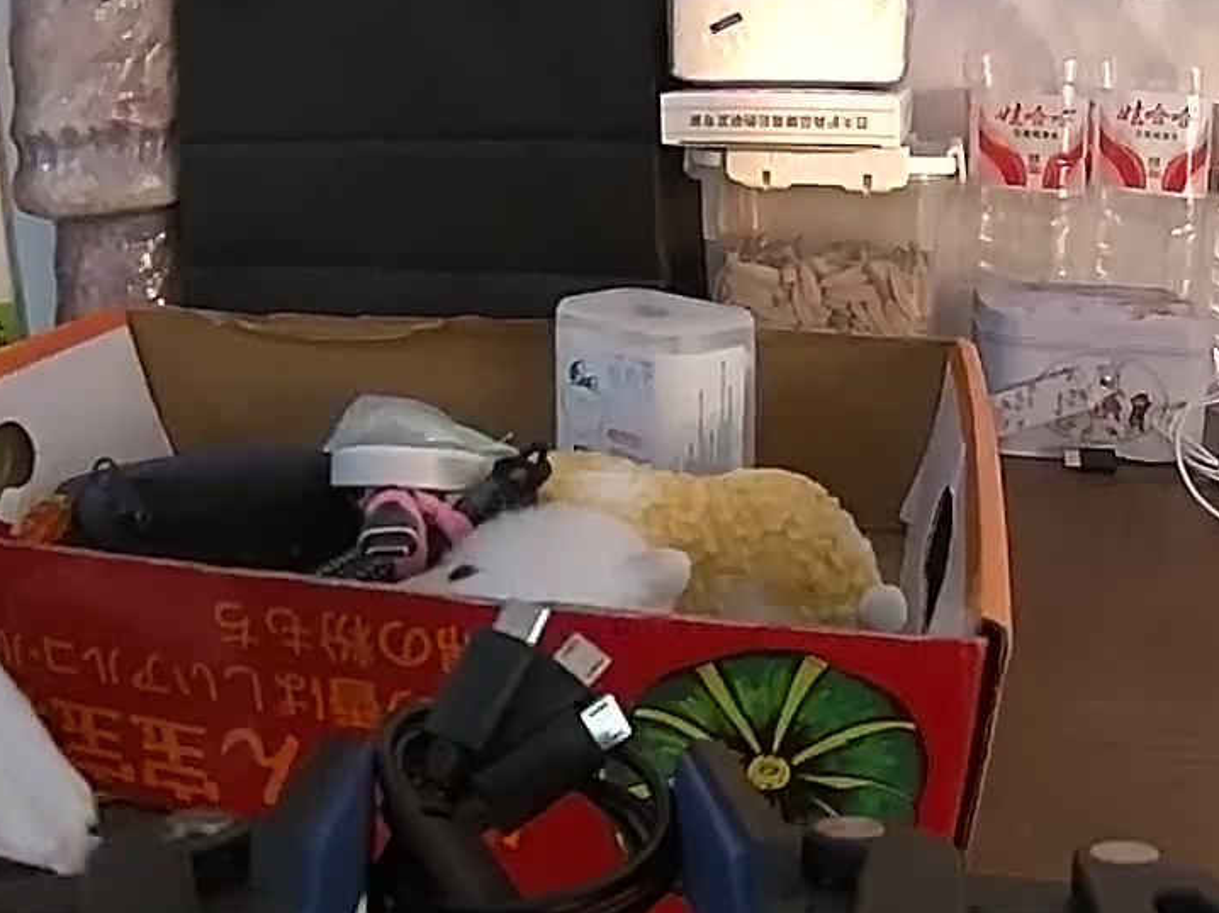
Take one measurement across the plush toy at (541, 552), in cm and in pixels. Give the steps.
Real size: about 5.2 cm
Endpoints: (457, 545), (689, 566)
Size in pixels = sqrt((689 - 457)^2 + (566 - 545)^2) = 233 px
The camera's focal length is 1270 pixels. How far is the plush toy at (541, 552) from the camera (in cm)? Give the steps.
Distance from the camera = focal length * real size / size in pixels = 1270 * 5.2 / 233 = 28.3 cm
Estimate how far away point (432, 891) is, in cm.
12.6
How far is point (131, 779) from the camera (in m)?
0.275
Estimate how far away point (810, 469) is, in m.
0.436
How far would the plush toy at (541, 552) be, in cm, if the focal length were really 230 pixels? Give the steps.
Distance from the camera = focal length * real size / size in pixels = 230 * 5.2 / 233 = 5.1 cm
